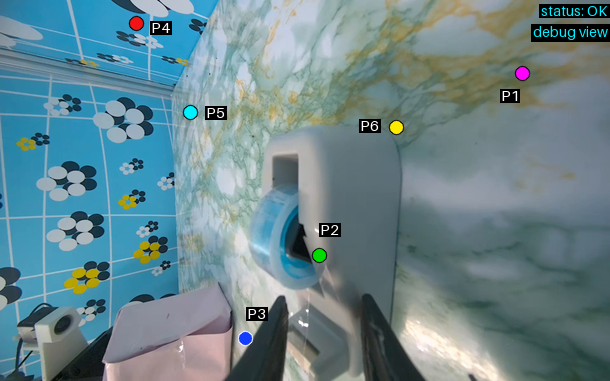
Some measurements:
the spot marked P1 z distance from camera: 72 mm
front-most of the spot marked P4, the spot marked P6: the spot marked P6
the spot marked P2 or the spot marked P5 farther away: the spot marked P5
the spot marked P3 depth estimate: 279 mm
